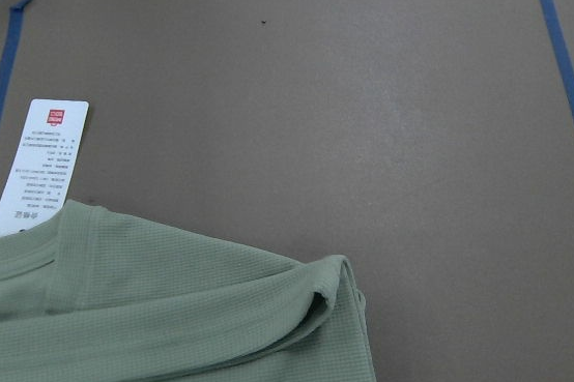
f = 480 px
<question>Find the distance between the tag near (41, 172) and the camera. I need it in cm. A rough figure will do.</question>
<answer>31 cm</answer>
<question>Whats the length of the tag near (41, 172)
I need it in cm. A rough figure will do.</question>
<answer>9 cm</answer>
